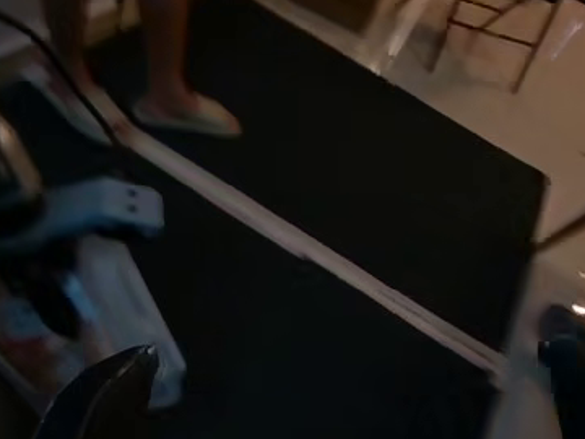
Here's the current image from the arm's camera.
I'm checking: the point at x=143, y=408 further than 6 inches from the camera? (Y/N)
N
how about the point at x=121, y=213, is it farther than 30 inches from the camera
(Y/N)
N
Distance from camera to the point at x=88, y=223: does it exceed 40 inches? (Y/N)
N
